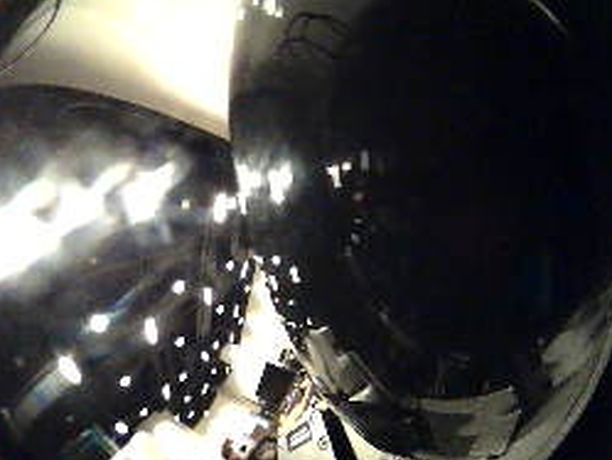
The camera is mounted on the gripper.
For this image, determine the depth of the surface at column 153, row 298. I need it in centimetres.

273.3 centimetres from the camera.

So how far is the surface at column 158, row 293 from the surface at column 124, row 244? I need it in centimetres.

Just about 130.3 centimetres.

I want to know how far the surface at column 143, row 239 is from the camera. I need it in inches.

It's roughly 93.6 inches from the lens.

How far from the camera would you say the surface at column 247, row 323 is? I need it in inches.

The camera is 226.3 inches from the surface at column 247, row 323.

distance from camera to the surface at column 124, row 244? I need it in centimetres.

About 204.0 centimetres.

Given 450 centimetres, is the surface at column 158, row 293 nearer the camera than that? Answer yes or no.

Yes.

